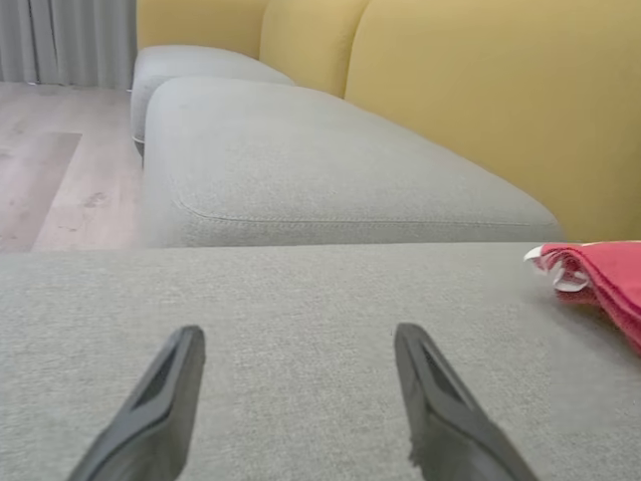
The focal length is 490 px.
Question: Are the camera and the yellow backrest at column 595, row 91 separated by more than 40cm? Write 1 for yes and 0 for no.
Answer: 1

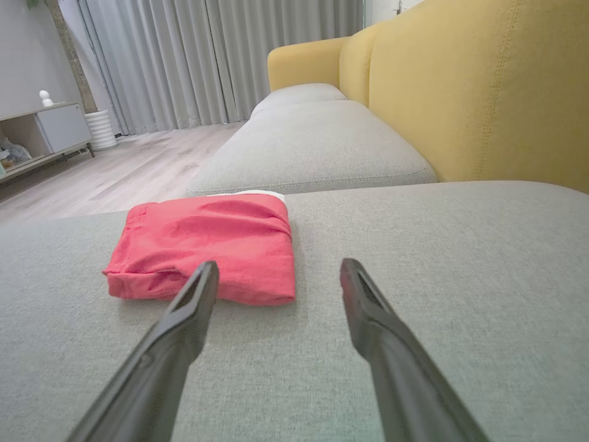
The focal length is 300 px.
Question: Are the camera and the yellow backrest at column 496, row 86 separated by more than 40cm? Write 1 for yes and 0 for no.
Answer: 1

